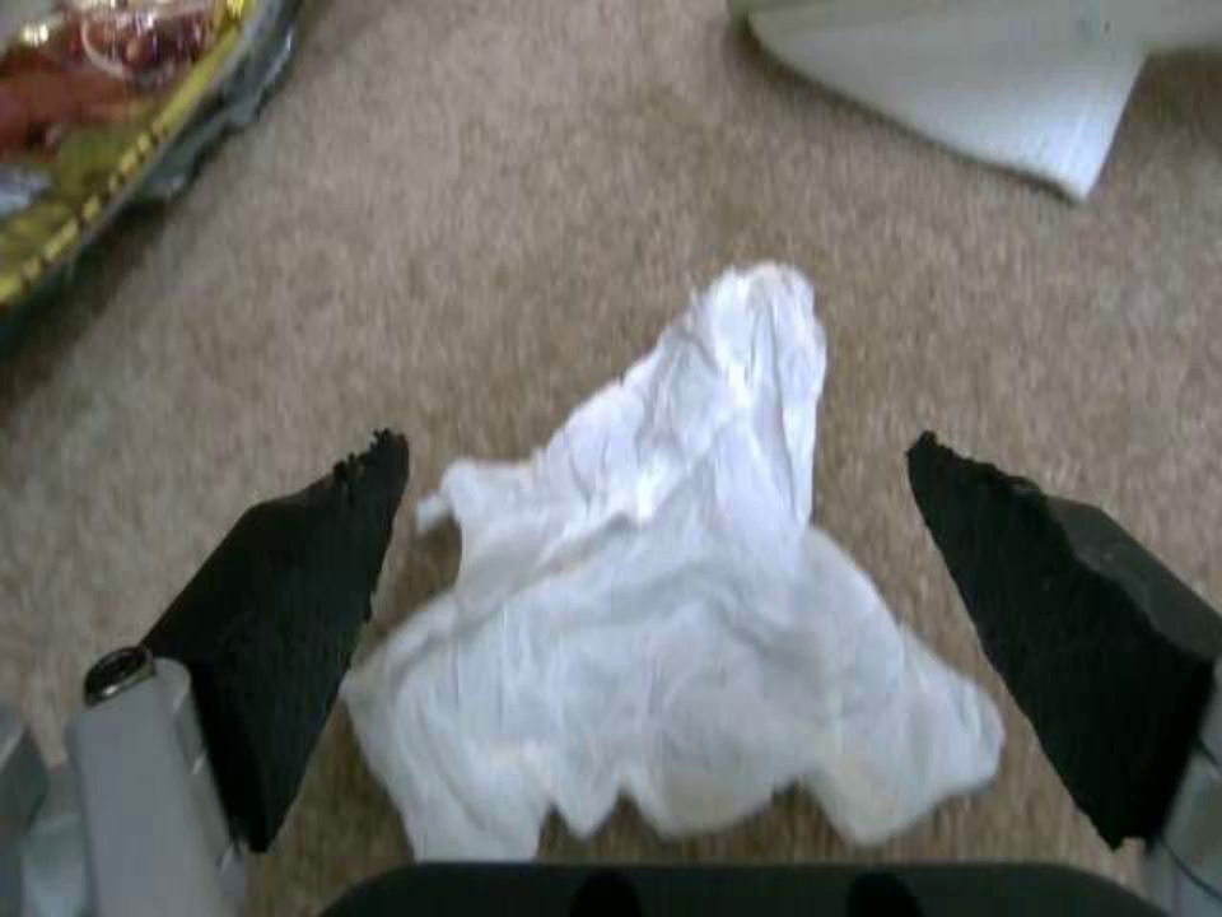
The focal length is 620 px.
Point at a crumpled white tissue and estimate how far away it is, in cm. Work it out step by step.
Location: (674, 587)
Endpoints: (362, 751), (834, 542)
Apparent span = sqrt((834 - 362)^2 + (751 - 542)^2) = 516 px
Physical span: about 10.5 cm
Depth = focal length * physical span / apparent span = 620 * 10.5 / 516 = 12.6 cm
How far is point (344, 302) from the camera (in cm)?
16.9
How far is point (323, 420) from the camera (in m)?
0.153
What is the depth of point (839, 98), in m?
0.229
